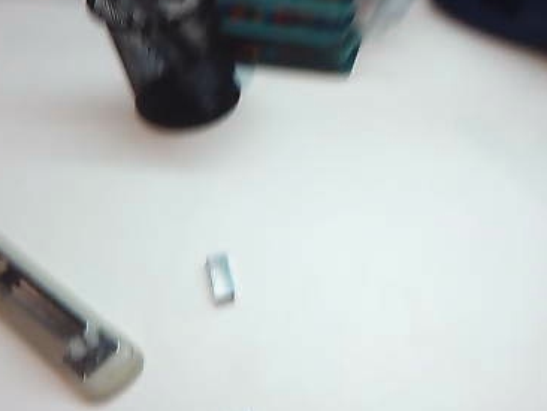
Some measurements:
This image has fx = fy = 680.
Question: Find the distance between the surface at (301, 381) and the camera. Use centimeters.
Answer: 37.3 centimeters.

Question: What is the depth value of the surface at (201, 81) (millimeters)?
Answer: I'd estimate 512 millimeters.

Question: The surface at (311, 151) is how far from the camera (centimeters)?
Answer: Estimated at 49.5 centimeters.

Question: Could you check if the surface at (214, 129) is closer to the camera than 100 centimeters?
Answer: Yes

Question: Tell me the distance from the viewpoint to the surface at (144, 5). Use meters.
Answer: It's roughly 0.485 meters from the lens.

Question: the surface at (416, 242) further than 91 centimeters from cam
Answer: No

